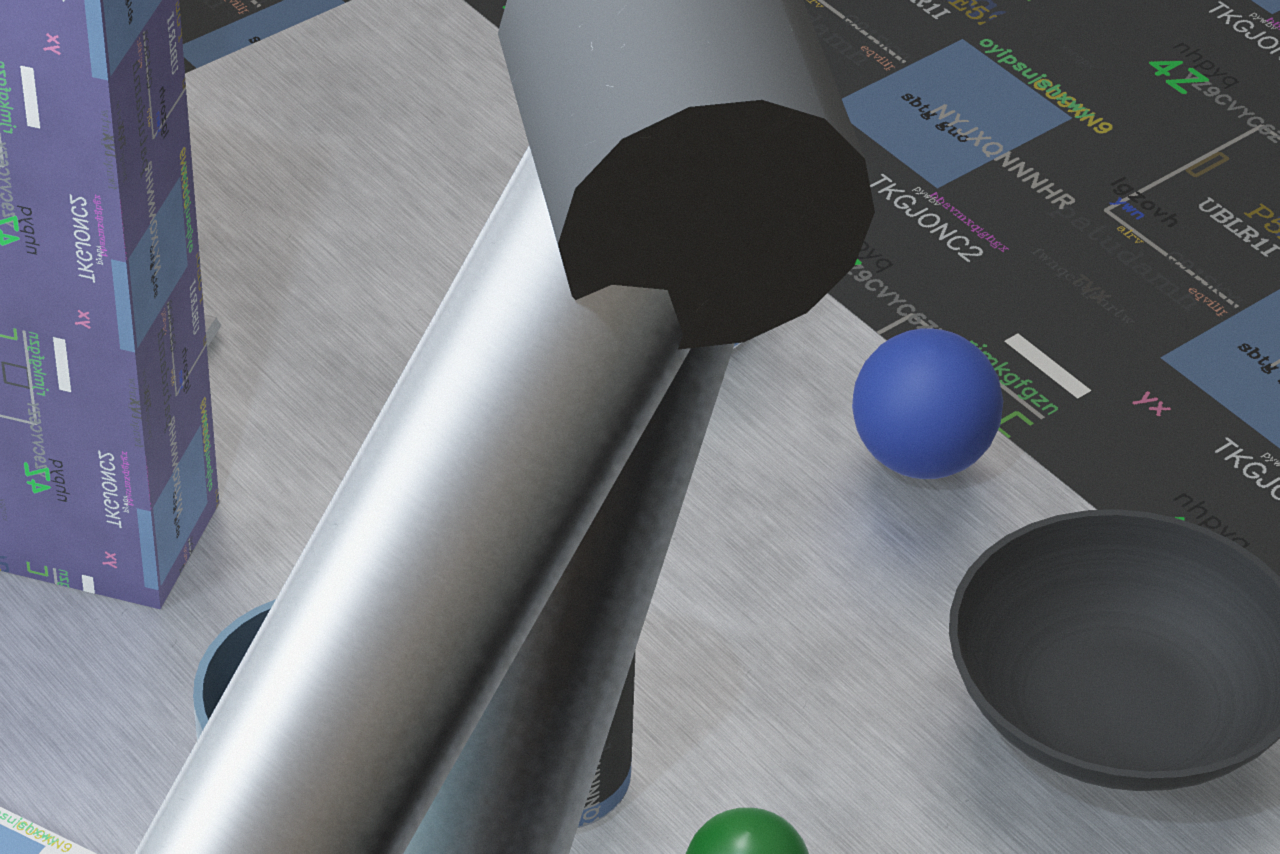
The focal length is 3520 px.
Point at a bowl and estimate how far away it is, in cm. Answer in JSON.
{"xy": [1123, 648], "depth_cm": 127.4}
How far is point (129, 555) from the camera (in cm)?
126.5
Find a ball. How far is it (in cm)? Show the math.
Pixel: (927, 403)
Edge pixels: (874, 351), (980, 456)
Apparent size = sqrt((980 - 874)^2 + (456 - 351)^2) = 149 px
True size: about 5.6 cm
Depth = focal length * true size / apparent size = 3520 * 5.6 / 149 = 132.3 cm
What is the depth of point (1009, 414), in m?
2.29
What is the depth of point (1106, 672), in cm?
126.5
